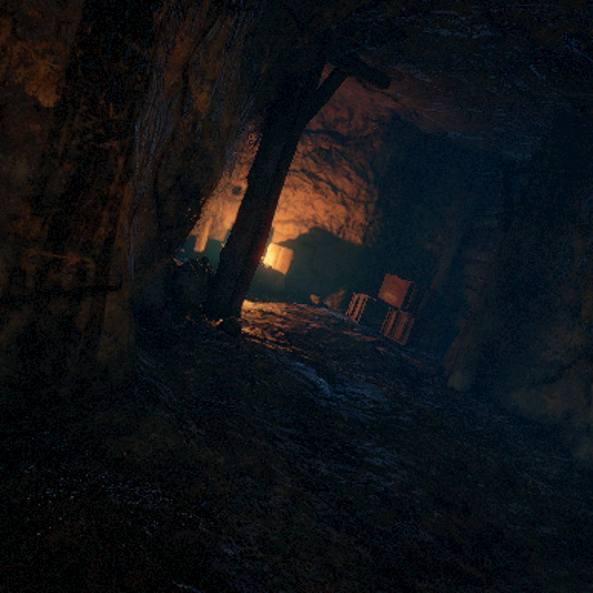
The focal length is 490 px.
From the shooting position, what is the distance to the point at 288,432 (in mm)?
4468

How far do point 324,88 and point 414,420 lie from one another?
15.7 feet

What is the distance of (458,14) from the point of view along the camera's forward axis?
5588mm

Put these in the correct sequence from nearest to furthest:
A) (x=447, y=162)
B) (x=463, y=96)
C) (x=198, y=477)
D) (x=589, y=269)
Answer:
1. (x=198, y=477)
2. (x=589, y=269)
3. (x=463, y=96)
4. (x=447, y=162)

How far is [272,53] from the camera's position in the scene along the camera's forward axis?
5.59m

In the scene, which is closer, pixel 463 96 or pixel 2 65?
pixel 2 65

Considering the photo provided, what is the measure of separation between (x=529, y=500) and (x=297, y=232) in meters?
8.29

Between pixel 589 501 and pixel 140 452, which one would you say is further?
pixel 589 501

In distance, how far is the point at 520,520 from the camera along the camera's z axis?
4.49m

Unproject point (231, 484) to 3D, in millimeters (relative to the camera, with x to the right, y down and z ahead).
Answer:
(-419, 1160, 3080)

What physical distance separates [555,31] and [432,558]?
5.28m

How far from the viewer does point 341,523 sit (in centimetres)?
322

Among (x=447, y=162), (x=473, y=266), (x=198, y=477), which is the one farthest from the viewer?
(x=447, y=162)

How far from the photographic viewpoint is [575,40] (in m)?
5.48

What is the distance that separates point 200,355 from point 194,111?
8.15 feet

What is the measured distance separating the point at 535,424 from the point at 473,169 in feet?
20.5

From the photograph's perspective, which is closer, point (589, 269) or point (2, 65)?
point (2, 65)

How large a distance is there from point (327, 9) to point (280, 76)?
1.14 meters

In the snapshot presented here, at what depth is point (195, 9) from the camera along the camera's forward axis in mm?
3463

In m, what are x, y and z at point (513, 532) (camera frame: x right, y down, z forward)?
(1.65, 1.83, 4.24)

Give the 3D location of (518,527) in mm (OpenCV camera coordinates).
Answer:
(1738, 1843, 4360)

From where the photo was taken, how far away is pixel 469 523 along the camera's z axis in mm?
4068

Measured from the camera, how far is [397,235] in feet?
39.6
